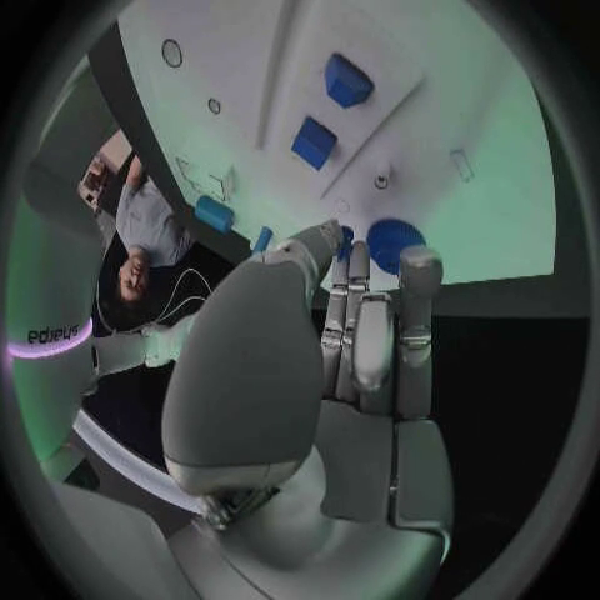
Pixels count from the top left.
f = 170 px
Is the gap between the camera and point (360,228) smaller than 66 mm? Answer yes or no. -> no
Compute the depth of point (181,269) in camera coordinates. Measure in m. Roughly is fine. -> Close to 0.87 m.
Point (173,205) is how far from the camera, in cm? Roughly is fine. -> The depth is 35 cm.
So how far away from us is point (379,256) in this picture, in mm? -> 149 mm.
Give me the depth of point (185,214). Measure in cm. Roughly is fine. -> About 37 cm from the camera.
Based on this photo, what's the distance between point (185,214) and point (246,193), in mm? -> About 317 mm apart.
